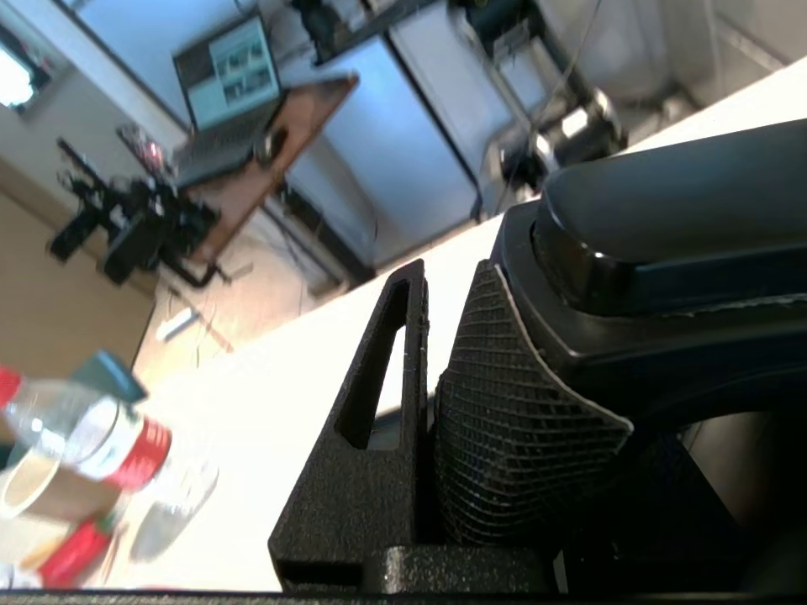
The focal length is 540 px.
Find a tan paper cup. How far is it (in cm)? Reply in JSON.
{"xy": [49, 492], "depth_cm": 51.3}
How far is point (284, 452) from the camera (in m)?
0.511
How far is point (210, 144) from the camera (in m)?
1.300
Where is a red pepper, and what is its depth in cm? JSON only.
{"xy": [82, 547], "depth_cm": 53.2}
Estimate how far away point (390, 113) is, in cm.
167.0
